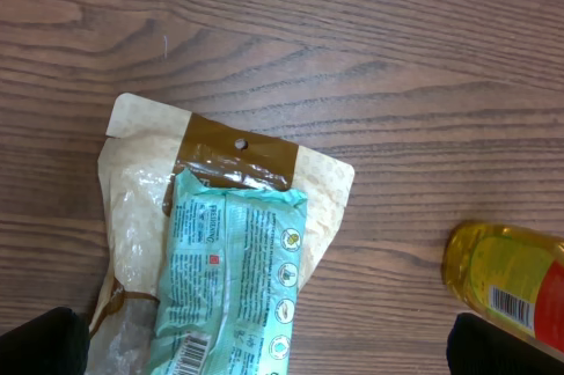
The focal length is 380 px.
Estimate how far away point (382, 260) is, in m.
0.264
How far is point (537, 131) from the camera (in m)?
0.270
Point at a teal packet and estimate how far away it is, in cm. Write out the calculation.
Pixel: (234, 239)
Edge pixels: (159, 286), (295, 302)
Size in the image = sqrt((295 - 159)^2 + (302 - 286)^2) = 137 px
True size: about 7.4 cm
Distance = focal length * true size / size in the image = 380 * 7.4 / 137 = 20.5 cm
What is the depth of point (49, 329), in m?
0.084
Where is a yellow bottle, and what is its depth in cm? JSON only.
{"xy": [535, 285], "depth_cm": 21.3}
